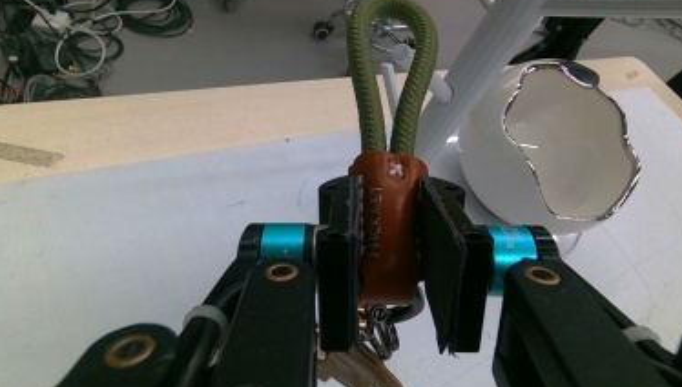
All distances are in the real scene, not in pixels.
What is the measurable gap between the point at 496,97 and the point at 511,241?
0.225 metres

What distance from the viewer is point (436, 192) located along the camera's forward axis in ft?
0.281

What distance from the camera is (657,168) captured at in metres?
0.468

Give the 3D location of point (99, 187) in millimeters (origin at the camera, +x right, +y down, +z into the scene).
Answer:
(-153, -4, 253)

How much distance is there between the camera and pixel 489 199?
291 mm

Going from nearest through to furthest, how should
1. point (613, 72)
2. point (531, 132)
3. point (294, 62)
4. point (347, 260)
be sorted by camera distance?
point (347, 260) < point (531, 132) < point (613, 72) < point (294, 62)

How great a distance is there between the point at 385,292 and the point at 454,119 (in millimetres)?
131

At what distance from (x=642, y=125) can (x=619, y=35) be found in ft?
7.622

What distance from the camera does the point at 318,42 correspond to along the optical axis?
142.8 cm

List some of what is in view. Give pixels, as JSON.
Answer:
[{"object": "keyring", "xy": [387, 238]}]

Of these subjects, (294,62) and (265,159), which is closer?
(265,159)

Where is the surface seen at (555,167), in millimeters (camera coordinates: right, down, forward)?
(186, -23, 338)

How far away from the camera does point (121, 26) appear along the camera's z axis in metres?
1.179

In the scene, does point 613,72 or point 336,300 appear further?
point 613,72

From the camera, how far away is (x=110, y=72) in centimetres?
108.4

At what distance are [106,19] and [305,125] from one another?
1.143 metres

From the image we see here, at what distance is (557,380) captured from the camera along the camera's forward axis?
0.166 ft

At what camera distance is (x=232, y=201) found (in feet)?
0.903
